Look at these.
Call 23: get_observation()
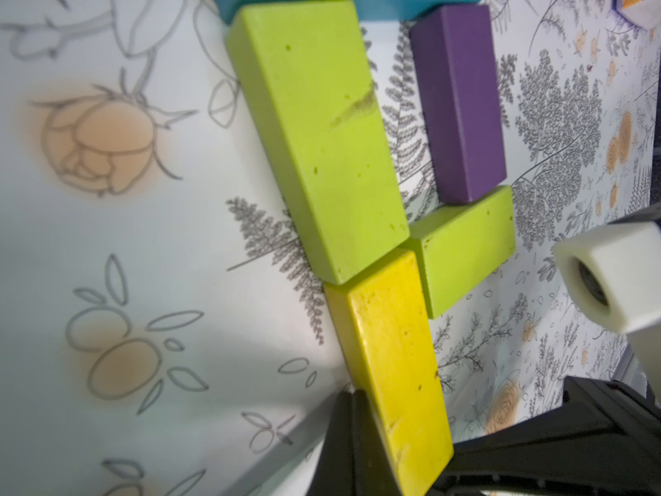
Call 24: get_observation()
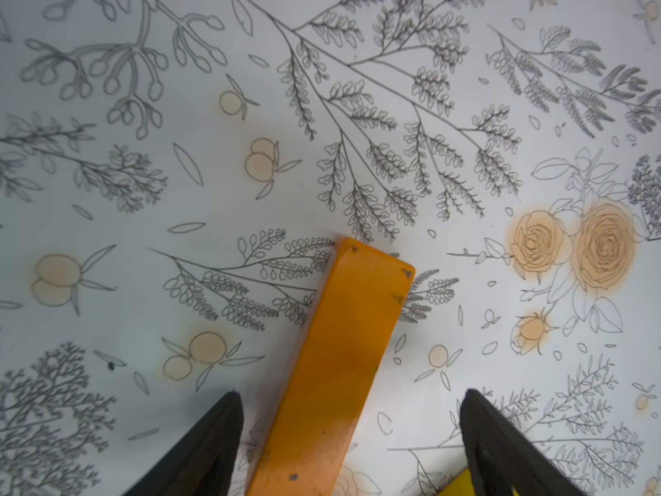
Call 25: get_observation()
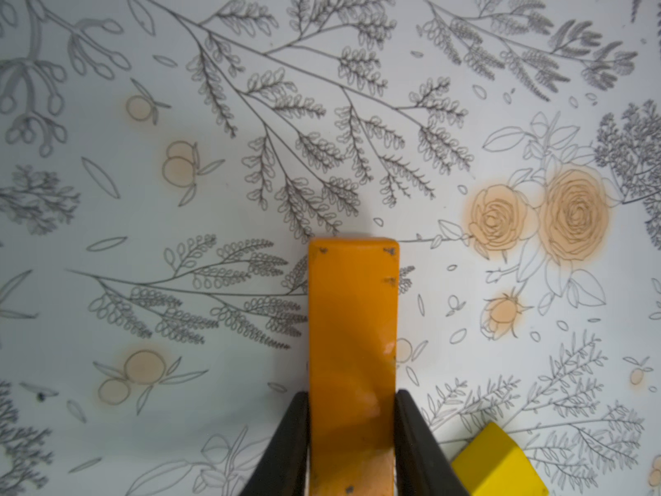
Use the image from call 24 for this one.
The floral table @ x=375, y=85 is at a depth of 0.100 meters.
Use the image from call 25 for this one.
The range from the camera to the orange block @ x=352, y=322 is 0.083 meters.
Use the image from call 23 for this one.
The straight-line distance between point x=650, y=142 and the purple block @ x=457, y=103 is 0.417 meters.
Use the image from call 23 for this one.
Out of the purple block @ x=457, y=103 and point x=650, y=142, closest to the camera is the purple block @ x=457, y=103.
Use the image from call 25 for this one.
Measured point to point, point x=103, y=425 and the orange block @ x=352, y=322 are 0.085 meters apart.
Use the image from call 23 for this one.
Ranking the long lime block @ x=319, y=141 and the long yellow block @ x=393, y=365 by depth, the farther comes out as the long yellow block.
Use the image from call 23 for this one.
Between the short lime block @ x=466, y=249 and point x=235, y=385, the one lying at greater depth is the short lime block @ x=466, y=249.
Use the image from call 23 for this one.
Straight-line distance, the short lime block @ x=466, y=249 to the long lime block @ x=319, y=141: 0.069 meters.
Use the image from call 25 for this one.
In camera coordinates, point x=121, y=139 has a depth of 0.089 meters.
